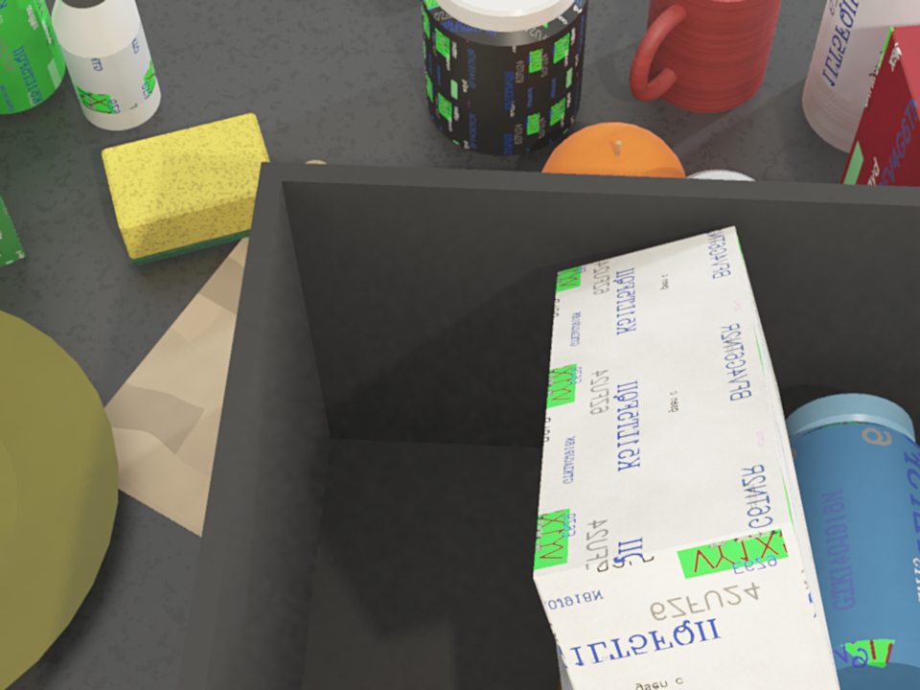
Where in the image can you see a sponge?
(186, 188)

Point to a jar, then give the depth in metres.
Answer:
(862, 533), 0.609 metres

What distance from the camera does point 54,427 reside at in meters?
0.783

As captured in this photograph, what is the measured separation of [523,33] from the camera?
794 millimetres

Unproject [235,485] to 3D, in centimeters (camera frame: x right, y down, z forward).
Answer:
(-7.8, 4.8, 53.3)

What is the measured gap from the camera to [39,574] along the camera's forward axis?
74.2 cm

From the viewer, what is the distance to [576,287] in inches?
23.24

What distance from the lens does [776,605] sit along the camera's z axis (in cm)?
41.9

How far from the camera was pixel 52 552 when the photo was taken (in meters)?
0.748

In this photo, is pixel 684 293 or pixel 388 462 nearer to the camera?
pixel 684 293

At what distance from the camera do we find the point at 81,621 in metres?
0.742

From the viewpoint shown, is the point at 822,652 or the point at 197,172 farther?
the point at 197,172

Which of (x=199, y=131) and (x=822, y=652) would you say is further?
(x=199, y=131)

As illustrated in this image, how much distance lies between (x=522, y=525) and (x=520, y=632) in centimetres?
5.5

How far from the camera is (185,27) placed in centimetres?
93.6

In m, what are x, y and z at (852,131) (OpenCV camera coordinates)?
(0.219, -0.119, 0.863)

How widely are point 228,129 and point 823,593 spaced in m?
0.422

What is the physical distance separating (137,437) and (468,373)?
18.7 cm

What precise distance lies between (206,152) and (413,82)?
0.463 ft
